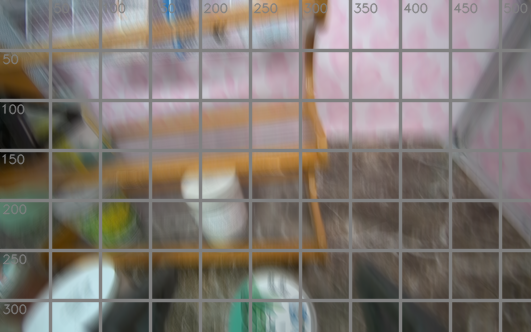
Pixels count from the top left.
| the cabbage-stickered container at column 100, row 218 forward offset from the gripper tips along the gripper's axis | 170 mm. |
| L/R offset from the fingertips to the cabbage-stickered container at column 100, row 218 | Left 267 mm. |
